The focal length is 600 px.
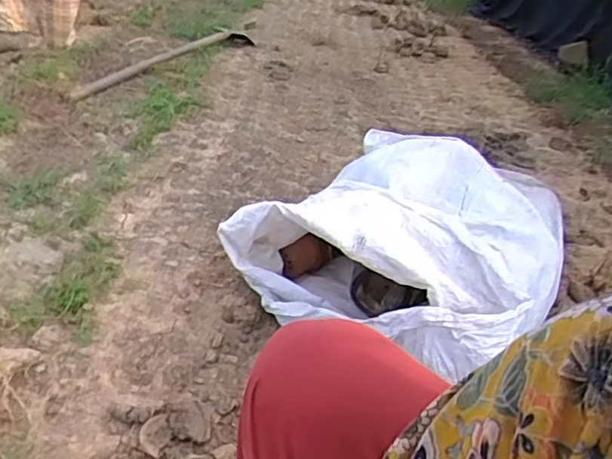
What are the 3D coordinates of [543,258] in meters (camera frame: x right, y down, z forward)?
(0.419, 0.051, 1.064)

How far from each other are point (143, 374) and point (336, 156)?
45.58 inches

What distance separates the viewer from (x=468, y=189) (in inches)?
46.06

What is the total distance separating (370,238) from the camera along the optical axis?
96.8cm

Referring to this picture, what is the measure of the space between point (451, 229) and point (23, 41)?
6.525 ft

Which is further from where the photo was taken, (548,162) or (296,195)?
(548,162)

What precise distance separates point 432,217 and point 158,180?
863 mm

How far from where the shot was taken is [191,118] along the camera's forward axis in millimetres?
2066

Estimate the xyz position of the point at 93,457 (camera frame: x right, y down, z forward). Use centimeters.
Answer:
(-30.4, 32.6, 86.4)

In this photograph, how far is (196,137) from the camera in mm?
1941

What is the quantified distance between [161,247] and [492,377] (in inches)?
45.89

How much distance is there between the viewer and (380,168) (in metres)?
1.183

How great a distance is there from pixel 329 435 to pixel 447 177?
860mm

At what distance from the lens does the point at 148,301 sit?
46.34 inches

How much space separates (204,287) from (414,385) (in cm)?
86.5

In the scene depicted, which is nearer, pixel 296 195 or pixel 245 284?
pixel 245 284

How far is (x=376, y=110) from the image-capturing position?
245.9 cm

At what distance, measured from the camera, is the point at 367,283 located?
3.786ft

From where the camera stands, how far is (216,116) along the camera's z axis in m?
2.132

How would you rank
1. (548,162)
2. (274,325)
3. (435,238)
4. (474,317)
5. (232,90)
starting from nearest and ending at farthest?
(474,317) < (435,238) < (274,325) < (548,162) < (232,90)

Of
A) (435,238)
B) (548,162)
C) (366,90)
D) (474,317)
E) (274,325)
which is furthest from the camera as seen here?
(366,90)

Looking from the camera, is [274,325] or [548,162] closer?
[274,325]

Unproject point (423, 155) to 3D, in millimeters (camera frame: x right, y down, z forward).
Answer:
(238, -151, 1221)
